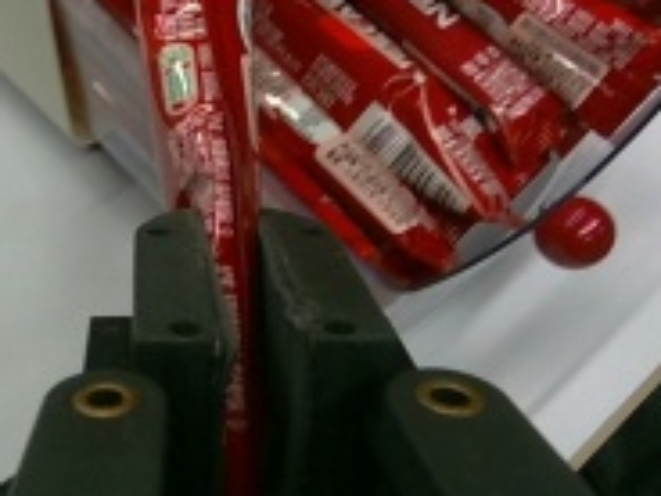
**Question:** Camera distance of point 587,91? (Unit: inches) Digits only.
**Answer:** 8

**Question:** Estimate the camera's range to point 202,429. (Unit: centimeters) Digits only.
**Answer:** 8

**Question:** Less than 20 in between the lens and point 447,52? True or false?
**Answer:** True

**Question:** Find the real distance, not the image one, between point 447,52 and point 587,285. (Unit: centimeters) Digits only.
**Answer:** 8

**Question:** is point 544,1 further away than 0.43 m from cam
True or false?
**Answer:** False

